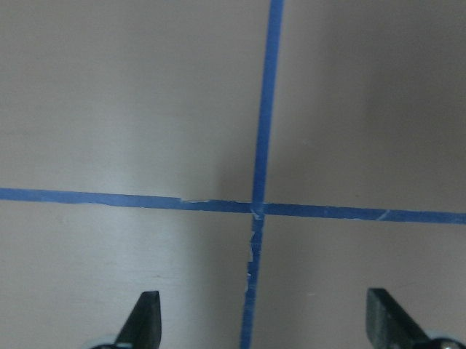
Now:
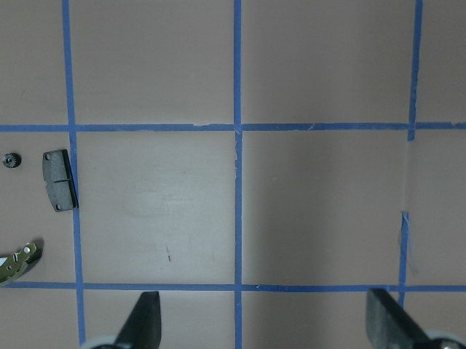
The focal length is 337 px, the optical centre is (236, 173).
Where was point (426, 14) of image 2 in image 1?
out of view
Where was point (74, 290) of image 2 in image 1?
out of view
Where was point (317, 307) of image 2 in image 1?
out of view
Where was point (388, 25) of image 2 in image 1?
out of view
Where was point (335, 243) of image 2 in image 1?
out of view
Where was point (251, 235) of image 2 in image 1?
out of view
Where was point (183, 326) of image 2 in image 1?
out of view
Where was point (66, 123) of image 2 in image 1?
out of view
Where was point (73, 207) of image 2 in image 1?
out of view
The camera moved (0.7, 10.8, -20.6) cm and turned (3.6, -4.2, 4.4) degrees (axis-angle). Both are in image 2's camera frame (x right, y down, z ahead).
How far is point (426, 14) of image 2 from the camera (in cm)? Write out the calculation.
In image 1: out of view, so can't triangulate
Depth ~ 45.4 cm
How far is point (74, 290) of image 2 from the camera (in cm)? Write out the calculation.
In image 1: out of view, so can't triangulate
Depth ~ 51.3 cm
